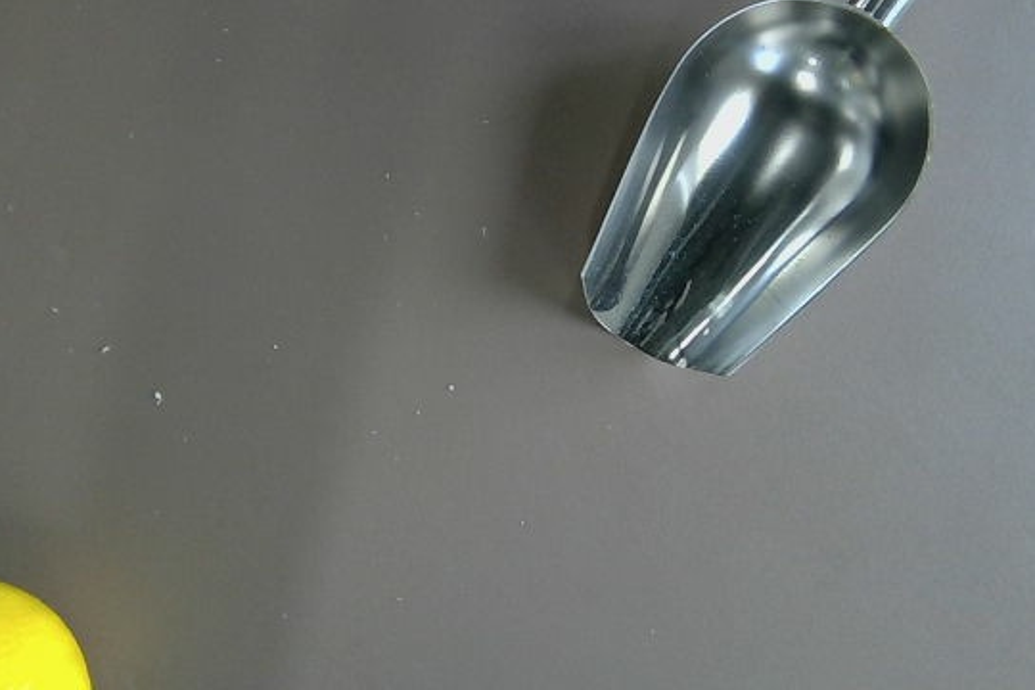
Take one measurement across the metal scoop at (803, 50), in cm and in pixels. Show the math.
Actual size ≈ 7.7 cm
Opposite edges: (733, 15), (928, 113)
Apparent size = sqrt((928 - 733)^2 + (113 - 15)^2) = 218 px
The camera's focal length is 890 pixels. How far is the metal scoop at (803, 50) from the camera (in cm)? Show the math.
Distance = focal length * actual size / apparent size = 890 * 7.7 / 218 = 31.4 cm
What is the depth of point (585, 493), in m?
0.35
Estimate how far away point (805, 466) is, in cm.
35.8
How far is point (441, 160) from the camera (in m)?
0.35
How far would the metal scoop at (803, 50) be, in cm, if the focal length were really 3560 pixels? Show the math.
Distance = focal length * actual size / apparent size = 3560 * 7.7 / 218 = 125.7 cm
